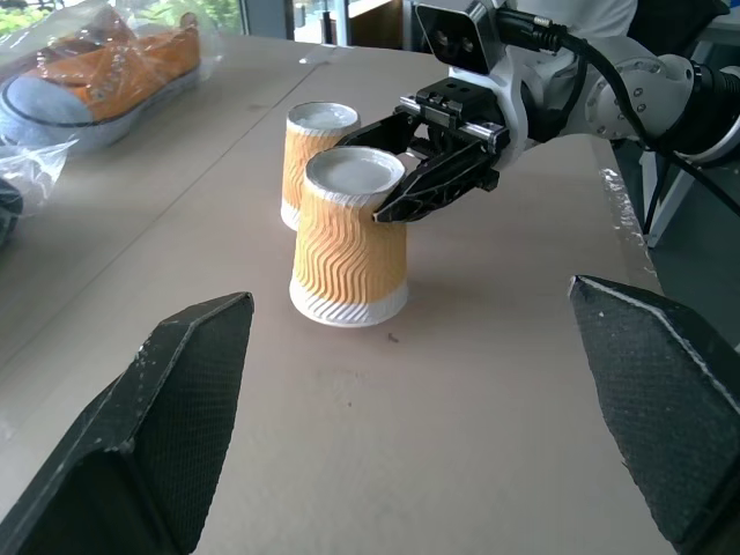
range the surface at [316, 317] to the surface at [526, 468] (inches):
6
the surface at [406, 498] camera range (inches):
8
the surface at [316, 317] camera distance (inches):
11
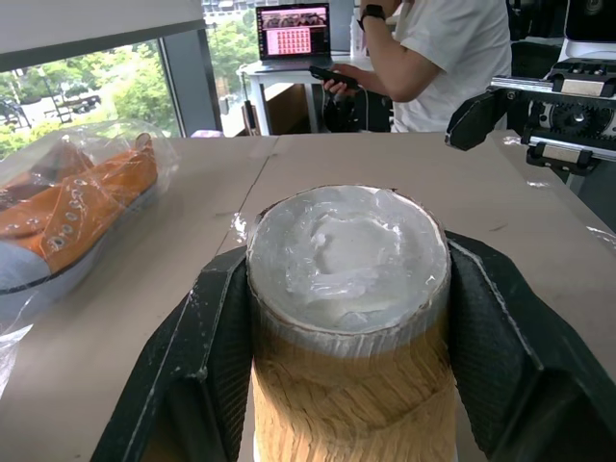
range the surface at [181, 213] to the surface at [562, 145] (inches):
15
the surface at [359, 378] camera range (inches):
3
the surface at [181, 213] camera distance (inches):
18
